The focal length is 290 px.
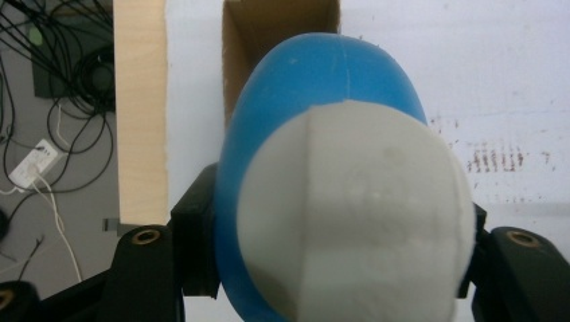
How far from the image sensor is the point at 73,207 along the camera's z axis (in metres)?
1.067

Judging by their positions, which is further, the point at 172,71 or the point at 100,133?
the point at 100,133

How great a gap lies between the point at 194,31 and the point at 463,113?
0.373 metres

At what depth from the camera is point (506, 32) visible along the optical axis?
0.371m

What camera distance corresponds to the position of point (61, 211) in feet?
3.512

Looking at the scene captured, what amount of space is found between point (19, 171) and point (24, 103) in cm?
24.9

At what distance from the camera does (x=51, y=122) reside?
41.45 inches

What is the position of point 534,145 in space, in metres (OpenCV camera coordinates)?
(0.324, -0.021, 0.376)

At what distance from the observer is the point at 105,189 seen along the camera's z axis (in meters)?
1.054

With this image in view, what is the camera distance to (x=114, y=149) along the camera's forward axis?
104.3 centimetres

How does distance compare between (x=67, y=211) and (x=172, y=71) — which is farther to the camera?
(x=67, y=211)

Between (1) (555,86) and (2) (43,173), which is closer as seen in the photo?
(1) (555,86)

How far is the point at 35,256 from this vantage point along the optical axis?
3.568 feet

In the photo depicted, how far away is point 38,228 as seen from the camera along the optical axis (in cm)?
107.9

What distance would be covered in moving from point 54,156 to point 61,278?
0.460 meters

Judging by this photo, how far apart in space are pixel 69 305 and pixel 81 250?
4.165 ft

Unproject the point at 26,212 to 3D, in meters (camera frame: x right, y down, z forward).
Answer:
(-0.965, 0.190, 1.079)
